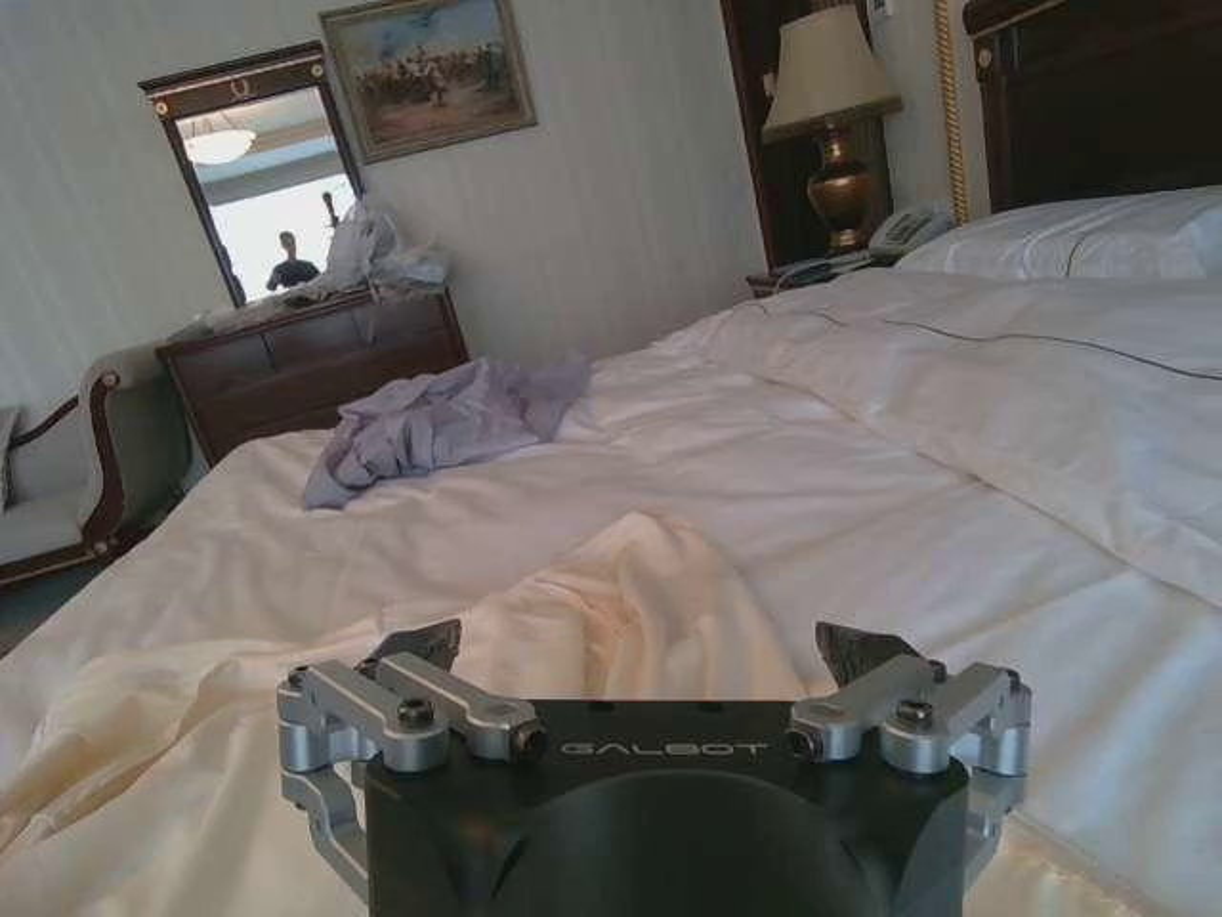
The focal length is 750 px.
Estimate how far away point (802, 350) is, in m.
1.111
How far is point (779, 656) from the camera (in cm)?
50.2
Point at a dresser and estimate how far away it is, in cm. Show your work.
Pixel: (270, 373)
Endpoints: (183, 400), (454, 316)
Apparent size = sqrt((454 - 183)^2 + (400 - 316)^2) = 284 px
True size: about 112.5 cm
Distance = focal length * true size / apparent size = 750 * 112.5 / 284 = 297.1 cm
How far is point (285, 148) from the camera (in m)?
3.185
